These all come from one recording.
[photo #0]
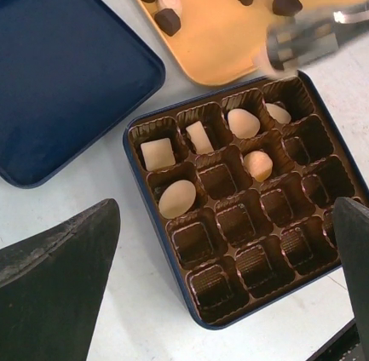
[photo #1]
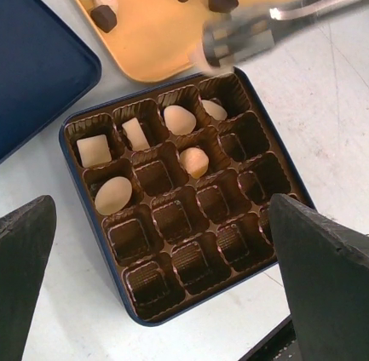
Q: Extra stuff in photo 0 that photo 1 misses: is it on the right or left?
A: Left
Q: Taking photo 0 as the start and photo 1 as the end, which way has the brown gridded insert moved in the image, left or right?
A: Left
